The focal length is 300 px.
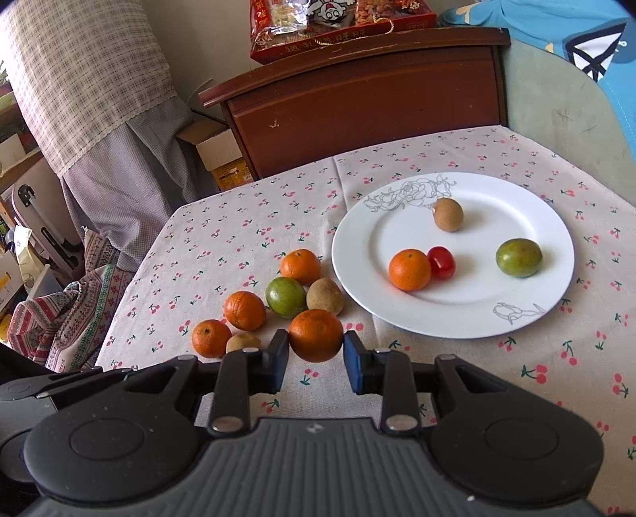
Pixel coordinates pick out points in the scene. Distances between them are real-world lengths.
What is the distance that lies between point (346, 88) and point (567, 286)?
1.245 ft

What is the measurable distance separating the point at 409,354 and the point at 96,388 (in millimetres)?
198

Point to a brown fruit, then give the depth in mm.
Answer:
(448, 213), 219 mm

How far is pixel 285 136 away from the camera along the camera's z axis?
43.5 cm

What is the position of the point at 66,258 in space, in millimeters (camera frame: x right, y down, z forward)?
(-685, -27, 605)

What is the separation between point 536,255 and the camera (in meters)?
0.16

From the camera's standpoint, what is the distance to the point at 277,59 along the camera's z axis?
1.756 ft

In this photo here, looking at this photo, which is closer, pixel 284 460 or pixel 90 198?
pixel 284 460

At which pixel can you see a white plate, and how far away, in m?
(470,317), 0.161 m

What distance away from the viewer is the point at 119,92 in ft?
1.42

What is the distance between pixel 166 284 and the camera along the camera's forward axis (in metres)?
0.32

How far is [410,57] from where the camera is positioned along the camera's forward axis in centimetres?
33.2

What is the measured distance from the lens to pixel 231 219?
0.38 metres

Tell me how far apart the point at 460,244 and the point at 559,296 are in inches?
3.73

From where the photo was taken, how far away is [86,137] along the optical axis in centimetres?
43.1

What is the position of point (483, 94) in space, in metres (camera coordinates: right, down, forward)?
(0.267, -0.274, 0.351)

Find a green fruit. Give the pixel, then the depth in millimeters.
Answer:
[518,257], 164 millimeters

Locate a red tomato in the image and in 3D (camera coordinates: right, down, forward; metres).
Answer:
(441,261), at (0.087, -0.004, 0.191)

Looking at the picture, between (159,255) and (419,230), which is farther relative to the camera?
(159,255)

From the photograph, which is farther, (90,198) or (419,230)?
(90,198)

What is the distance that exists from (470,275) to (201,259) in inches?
11.04
